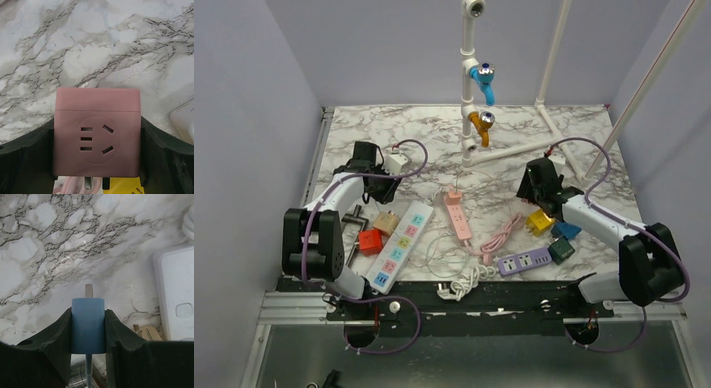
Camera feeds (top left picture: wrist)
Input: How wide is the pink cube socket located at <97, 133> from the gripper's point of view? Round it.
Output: ~2 in
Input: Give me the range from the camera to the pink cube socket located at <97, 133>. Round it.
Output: ~4 in
